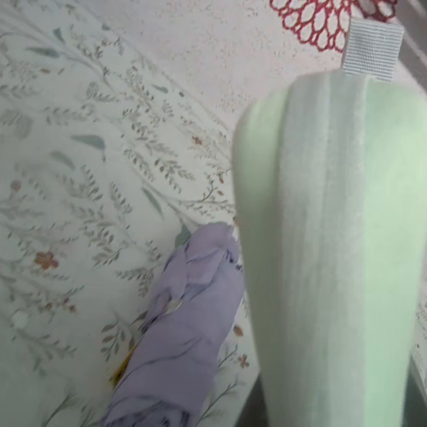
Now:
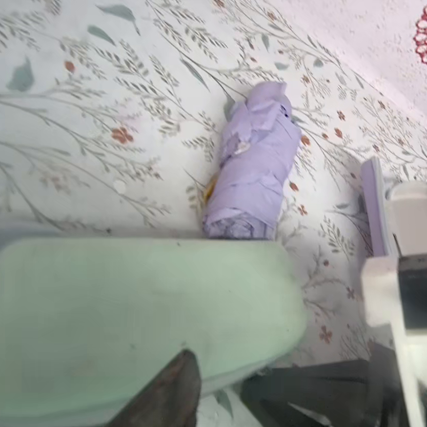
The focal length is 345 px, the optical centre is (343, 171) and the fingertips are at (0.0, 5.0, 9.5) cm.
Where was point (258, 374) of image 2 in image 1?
out of view
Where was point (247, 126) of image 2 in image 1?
[182, 280]
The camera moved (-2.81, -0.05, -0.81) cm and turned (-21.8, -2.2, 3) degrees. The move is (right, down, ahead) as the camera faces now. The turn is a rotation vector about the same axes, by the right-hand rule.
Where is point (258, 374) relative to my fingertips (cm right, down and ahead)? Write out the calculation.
In image 1: out of view, so can't triangulate
Depth ≈ 21.7 cm
Right of the camera ≈ -5.3 cm
Down from the camera ≈ 11.9 cm
Offset = (right, down, depth) - fingertips = (-5.3, 11.9, 21.7) - (0.0, 5.0, 9.5) = (-5.3, 6.9, 12.2) cm
Would the fingertips close on that exact spot? no
